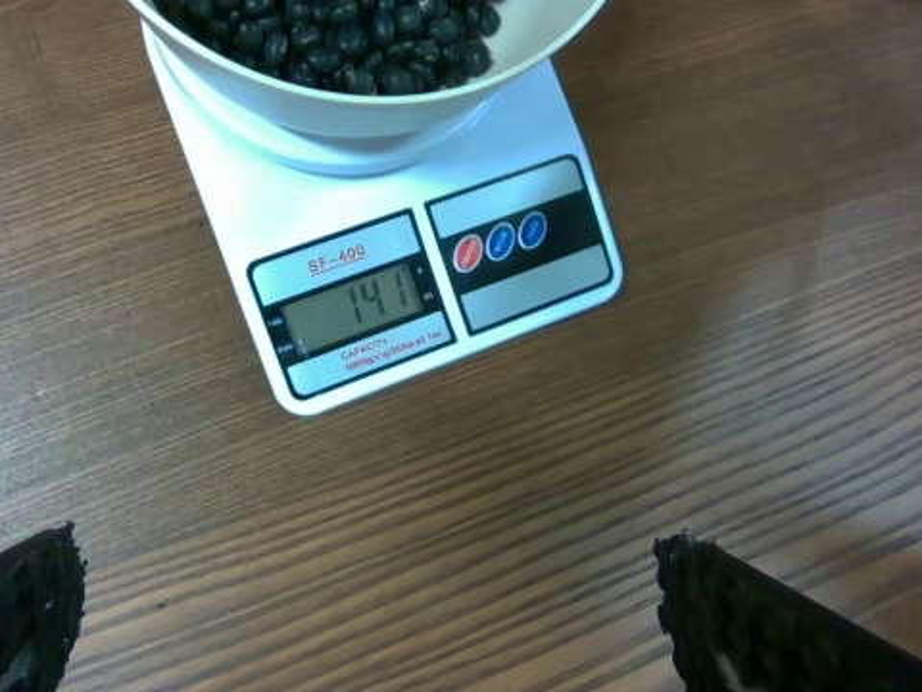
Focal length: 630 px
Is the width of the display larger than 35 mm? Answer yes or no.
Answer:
No
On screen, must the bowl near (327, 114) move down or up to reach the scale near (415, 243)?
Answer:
down
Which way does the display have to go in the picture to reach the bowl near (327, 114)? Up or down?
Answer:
up
